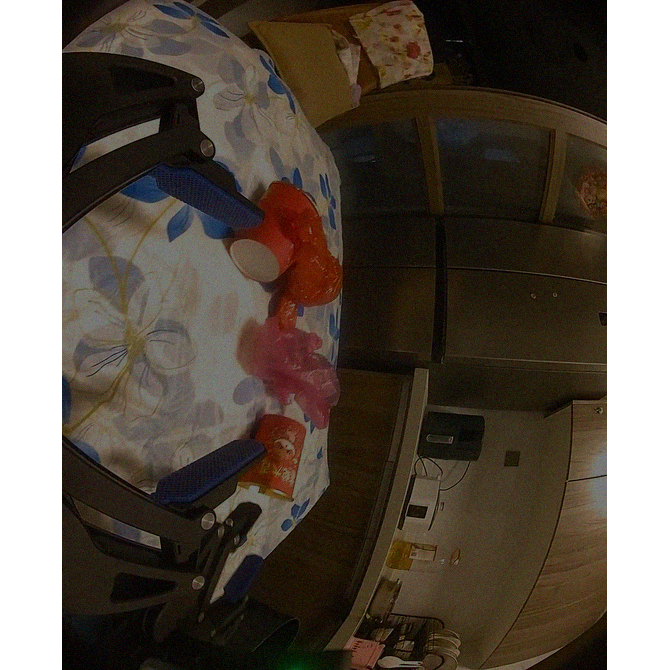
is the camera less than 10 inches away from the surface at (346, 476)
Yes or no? no
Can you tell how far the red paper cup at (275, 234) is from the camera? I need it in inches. approximately 7.9 inches
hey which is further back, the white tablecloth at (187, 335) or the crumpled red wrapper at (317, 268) the crumpled red wrapper
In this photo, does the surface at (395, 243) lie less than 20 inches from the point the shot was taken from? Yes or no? no
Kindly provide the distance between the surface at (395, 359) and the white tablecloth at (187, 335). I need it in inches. approximately 30.5 inches
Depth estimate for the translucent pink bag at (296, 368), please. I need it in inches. approximately 9.0 inches
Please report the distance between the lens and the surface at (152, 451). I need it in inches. approximately 5.9 inches
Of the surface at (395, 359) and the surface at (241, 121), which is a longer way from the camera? the surface at (395, 359)
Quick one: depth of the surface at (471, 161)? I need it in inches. approximately 32.6 inches
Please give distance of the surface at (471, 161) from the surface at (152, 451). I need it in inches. approximately 52.0 inches
